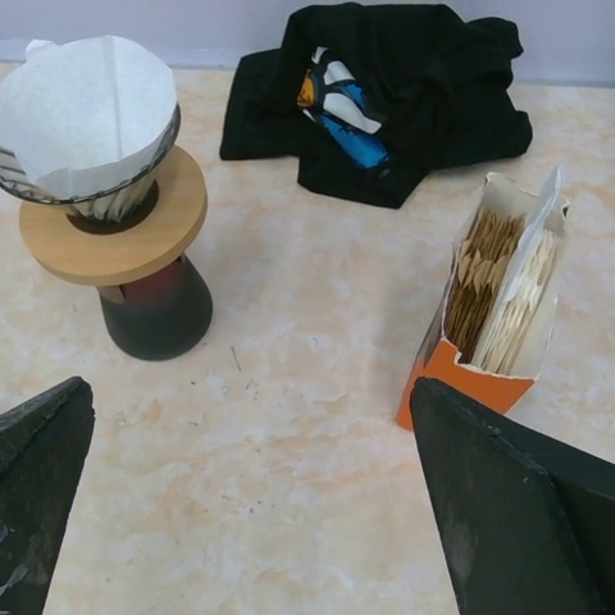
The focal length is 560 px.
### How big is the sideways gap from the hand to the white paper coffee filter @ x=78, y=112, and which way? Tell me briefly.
Maybe 109 mm to the left.

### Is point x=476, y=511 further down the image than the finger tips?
Yes.

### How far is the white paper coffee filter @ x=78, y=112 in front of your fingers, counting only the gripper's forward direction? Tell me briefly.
The white paper coffee filter @ x=78, y=112: 224 mm.

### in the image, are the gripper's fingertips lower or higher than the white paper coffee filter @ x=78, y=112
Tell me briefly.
The gripper's fingertips are lower in the image.

